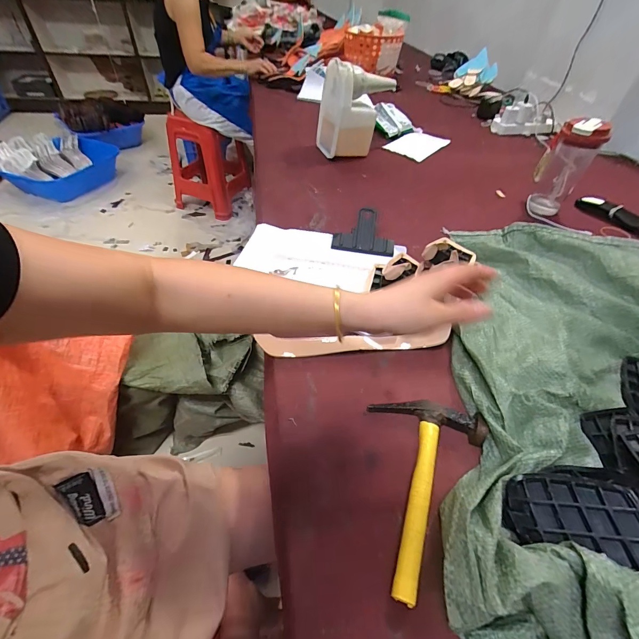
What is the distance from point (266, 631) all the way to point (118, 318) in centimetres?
74.1

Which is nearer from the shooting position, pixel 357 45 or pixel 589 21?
pixel 589 21

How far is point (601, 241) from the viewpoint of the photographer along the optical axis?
1.921 ft

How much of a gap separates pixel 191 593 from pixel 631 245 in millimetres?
843

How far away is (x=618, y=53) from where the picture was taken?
3.099 feet

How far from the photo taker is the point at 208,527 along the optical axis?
39.0 cm

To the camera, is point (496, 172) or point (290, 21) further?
point (290, 21)

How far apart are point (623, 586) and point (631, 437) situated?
21.6 cm

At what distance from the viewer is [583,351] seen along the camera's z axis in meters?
0.440

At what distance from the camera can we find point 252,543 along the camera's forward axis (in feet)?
1.358

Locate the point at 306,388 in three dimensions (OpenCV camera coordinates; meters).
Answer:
(-0.016, 0.090, 0.429)

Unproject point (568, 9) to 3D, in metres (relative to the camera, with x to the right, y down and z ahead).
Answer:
(0.790, -0.983, 1.043)

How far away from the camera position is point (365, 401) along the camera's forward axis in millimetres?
423

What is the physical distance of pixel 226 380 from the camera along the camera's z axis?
2.717 ft

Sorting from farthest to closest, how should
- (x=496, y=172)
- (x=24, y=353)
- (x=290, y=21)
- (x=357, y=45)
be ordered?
(x=290, y=21), (x=357, y=45), (x=496, y=172), (x=24, y=353)

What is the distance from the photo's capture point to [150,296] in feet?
0.935

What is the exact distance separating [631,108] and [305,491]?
1.367 m

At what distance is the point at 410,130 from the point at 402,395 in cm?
93.5

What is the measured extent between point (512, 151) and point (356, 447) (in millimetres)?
1091

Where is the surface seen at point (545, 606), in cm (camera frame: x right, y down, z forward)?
(16.5, 21.0, 24.0)

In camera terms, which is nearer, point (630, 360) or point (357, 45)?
point (630, 360)

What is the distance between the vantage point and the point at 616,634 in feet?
0.781

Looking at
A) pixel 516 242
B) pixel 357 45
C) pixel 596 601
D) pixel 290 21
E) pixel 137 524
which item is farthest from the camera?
pixel 290 21
